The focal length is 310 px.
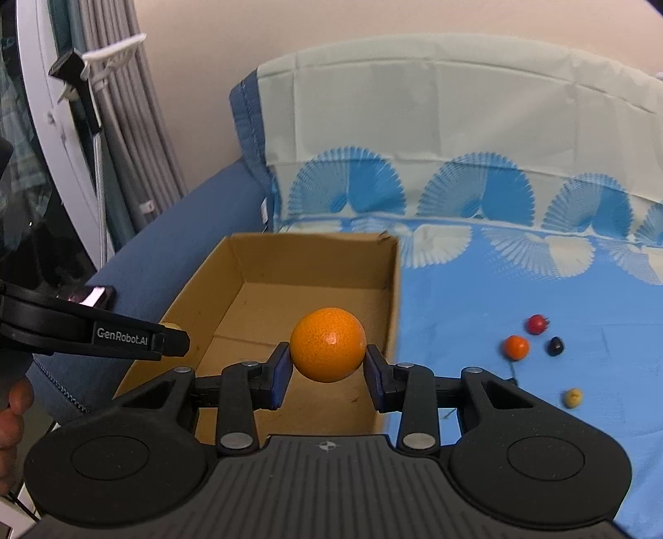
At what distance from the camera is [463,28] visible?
515 mm

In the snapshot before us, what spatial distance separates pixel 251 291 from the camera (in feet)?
1.76

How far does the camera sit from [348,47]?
53.2 centimetres

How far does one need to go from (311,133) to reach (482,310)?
19.84 inches

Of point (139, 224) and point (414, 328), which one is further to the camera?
point (139, 224)

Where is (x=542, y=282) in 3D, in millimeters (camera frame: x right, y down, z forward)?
(393, 8, 475)

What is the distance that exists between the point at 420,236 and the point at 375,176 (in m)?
0.16

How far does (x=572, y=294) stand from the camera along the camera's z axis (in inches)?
17.10

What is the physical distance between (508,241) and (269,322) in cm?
50.2

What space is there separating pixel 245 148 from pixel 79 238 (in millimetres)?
800

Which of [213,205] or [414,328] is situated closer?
[414,328]

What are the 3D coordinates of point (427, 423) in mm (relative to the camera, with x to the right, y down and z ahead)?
(23, 34, 64)

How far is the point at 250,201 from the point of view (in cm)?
66.1

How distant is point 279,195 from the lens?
71.5 centimetres

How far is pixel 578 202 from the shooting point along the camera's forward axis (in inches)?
20.49

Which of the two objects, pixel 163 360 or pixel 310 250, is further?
pixel 310 250

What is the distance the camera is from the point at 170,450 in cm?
5.0

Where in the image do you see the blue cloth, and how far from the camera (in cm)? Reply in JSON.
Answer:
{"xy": [477, 299], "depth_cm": 48.1}
